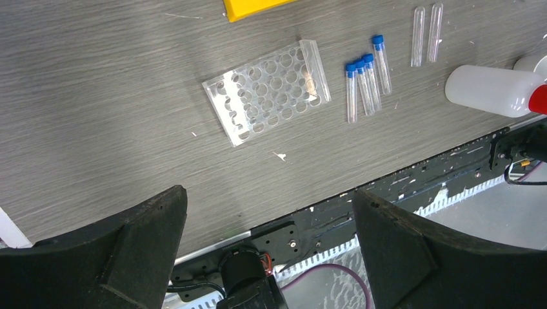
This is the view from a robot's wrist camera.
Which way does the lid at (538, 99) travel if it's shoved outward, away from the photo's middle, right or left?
right
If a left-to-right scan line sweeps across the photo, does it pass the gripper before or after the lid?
before
